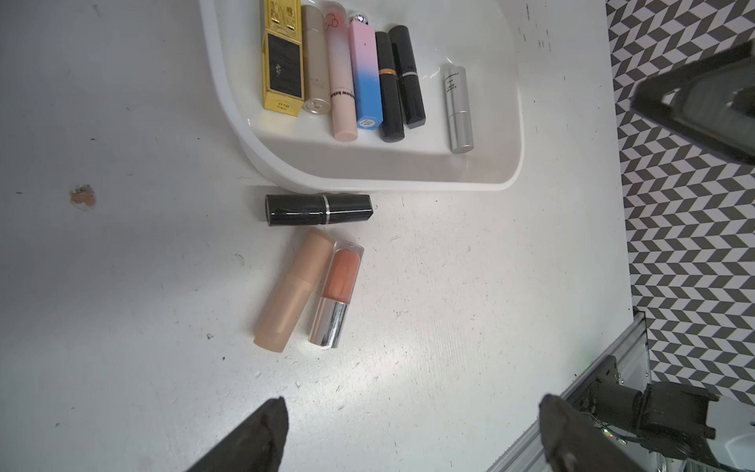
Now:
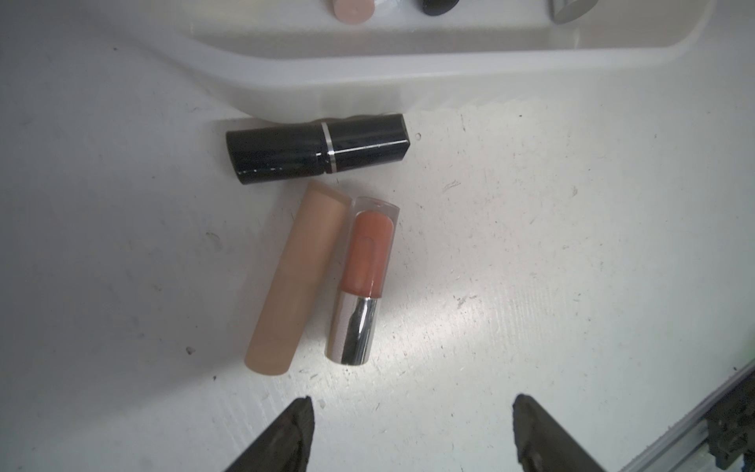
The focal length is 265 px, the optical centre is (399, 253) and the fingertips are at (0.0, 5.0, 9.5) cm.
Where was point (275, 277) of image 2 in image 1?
[282, 286]
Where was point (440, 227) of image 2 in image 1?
[387, 263]
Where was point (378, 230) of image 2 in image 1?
[351, 260]
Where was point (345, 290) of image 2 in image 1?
[327, 297]
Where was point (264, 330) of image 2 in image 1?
[270, 321]
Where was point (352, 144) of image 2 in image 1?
[340, 209]
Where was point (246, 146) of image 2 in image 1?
[280, 205]
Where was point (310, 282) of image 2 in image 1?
[305, 290]
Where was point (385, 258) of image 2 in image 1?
[353, 279]
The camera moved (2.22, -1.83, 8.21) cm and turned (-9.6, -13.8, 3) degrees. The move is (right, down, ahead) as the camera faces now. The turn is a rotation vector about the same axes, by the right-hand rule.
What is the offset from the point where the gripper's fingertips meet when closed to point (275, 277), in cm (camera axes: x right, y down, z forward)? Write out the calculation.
Same point in image 1: (282, 286)
Lens distortion: small
Without the rotation = (282, 286) rotated by (9.6, 13.8, -3) degrees = (353, 244)
Shift in x = 353 − 275 = 78 px
Pixels from centre = 353 − 399 = -46 px
Depth = (focal length × move right − pixels from centre × move ahead) ÷ shift = (265 × 2.22 − (-46) × 8.21) ÷ 78 = (588.3 − (-377.66)) ÷ 78 = 965.96 ÷ 78 = 12.4 cm
Right of the camera = (x − centre x) × depth ÷ focal length = (275 − 399) × 12.4 ÷ 265 = -5.8 cm
Down from the camera = (y − centre y) × depth ÷ focal length = (277 − 253) × 12.4 ÷ 265 = 1.1 cm
From the fingertips = (right, down, depth) − fingertips = (-5.8, 1.1, 12.4) − (0.0, 5.0, 9.5) = (-5.8, -3.9, 2.9) cm
If I closed now, would that point be between the fingertips? no
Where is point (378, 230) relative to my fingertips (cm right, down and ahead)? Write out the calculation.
Same point in image 1: (351, 260)
Lens distortion: small
Without the rotation = (351, 260) rotated by (9.6, 13.8, -3) degrees = (415, 216)
Shift in x = 415 − 378 = 37 px
Pixels from centre = 415 − 399 = 16 px
Depth = (focal length × move right − pixels from centre × move ahead) ÷ shift = (265 × 2.22 − 16 × 8.21) ÷ 37 = (588.3 − 131.36) ÷ 37 = 456.94 ÷ 37 = 12.3 cm
Right of the camera = (x − centre x) × depth ÷ focal length = (378 − 399) × 12.3 ÷ 265 = -1.0 cm
Down from the camera = (y − centre y) × depth ÷ focal length = (230 − 253) × 12.3 ÷ 265 = -1.1 cm
From the fingertips = (right, down, depth) − fingertips = (-1.0, -1.1, 12.3) − (0.0, 5.0, 9.5) = (-1.0, -6.1, 2.8) cm
If I closed now, would that point be between the fingertips? no
